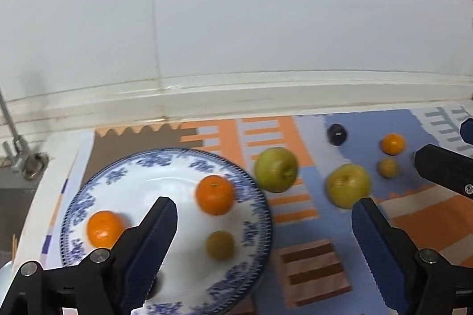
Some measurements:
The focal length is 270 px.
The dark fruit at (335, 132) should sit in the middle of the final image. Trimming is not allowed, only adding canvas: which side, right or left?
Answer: right
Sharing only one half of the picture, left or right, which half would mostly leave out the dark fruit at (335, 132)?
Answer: left
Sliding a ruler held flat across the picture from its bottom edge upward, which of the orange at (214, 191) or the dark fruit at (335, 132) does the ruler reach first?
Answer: the orange
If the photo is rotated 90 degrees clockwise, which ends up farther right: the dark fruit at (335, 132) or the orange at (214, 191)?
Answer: the dark fruit
